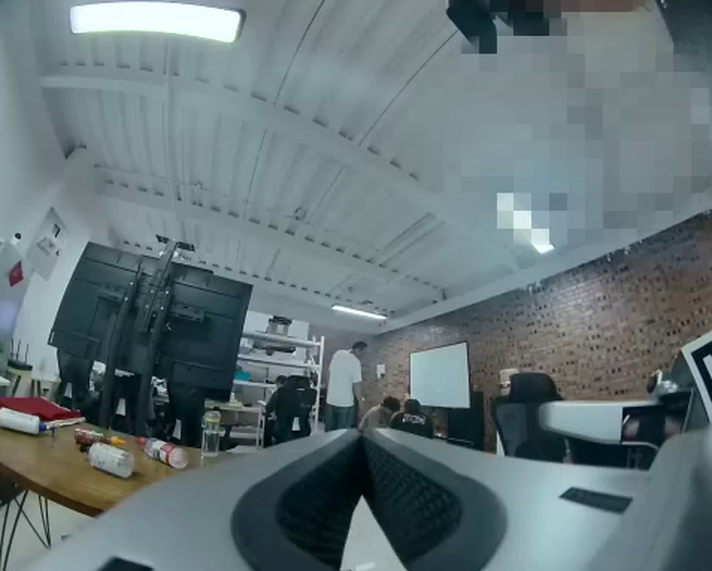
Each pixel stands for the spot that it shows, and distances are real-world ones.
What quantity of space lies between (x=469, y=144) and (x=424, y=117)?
48.3 centimetres

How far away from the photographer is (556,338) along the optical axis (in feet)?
7.926

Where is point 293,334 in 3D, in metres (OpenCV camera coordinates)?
(-1.383, 1.050, 4.768)

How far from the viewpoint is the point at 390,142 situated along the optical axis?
1862mm

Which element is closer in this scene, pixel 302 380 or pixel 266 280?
pixel 302 380

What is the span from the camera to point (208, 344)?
3.995 feet

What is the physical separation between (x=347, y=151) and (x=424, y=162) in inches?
29.29

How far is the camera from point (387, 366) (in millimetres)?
5173

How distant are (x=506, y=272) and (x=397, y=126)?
3.093 meters

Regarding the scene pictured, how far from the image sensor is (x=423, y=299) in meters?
4.757

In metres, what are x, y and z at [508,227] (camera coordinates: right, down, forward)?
(1.987, -0.801, 2.628)

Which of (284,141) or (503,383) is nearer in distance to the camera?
(284,141)

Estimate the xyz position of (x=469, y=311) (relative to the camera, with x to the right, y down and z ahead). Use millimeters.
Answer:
(2055, 441, 3798)

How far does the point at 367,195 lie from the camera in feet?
7.960

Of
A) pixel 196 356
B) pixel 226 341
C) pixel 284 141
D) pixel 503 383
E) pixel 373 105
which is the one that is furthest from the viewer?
pixel 503 383

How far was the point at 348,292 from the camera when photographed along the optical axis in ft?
15.608

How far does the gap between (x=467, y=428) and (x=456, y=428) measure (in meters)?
0.181

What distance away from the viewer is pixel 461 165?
1972mm

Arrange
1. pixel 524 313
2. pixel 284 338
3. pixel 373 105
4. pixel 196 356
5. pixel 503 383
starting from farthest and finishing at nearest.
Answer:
pixel 284 338
pixel 524 313
pixel 503 383
pixel 373 105
pixel 196 356

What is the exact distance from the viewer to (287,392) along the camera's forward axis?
258.9 cm

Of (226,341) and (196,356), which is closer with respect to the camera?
(196,356)

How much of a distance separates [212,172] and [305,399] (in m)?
2.913

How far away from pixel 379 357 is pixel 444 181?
4.452 meters
